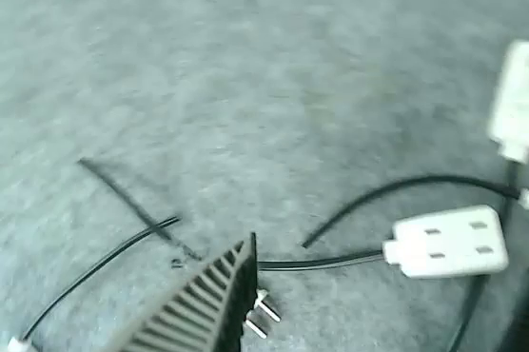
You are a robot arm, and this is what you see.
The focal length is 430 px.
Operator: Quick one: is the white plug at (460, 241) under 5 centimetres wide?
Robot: yep
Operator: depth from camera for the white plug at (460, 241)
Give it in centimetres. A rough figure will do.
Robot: 21 centimetres
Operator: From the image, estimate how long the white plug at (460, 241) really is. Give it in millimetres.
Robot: 57 millimetres
